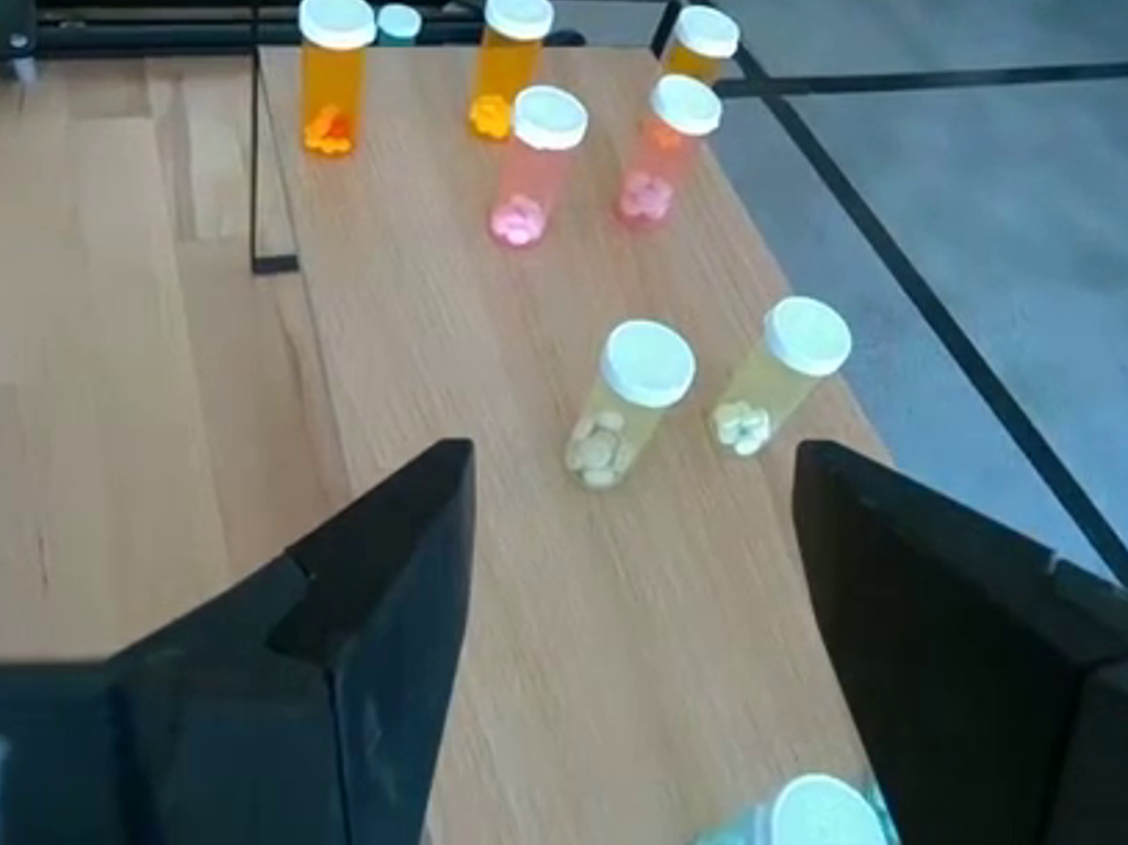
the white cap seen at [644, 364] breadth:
25mm.
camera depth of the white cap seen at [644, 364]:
256mm.
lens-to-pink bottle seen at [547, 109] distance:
317mm.
